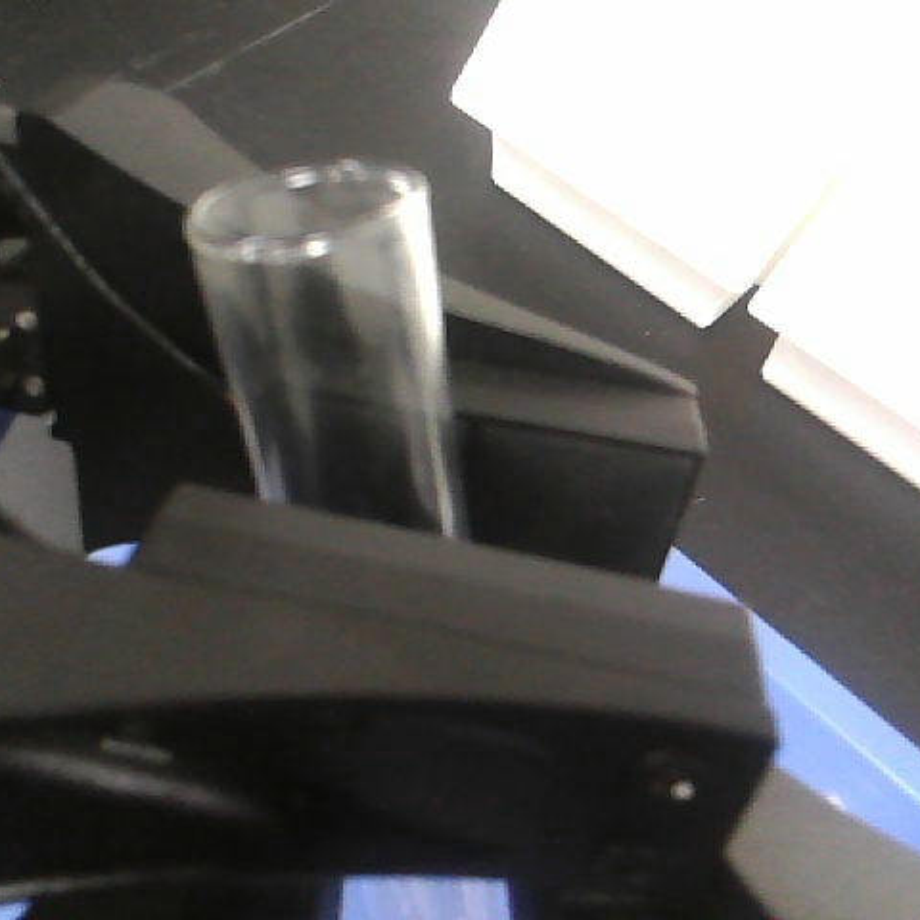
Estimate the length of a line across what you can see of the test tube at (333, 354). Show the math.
Physical size ~ 2.2 cm
Edges: (224, 367), (443, 343)
Apparent size = sqrt((443 - 224)**2 + (367 - 343)**2) = 220 px
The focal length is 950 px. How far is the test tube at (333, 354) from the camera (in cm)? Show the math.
Distance = focal length * physical size / apparent size = 950 * 2.2 / 220 = 9.5 cm
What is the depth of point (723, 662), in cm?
6.8
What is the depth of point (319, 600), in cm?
6.3
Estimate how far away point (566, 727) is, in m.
0.063
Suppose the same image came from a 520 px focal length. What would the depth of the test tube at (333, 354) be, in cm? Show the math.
Distance = focal length * physical size / apparent size = 520 * 2.2 / 220 = 5.2 cm
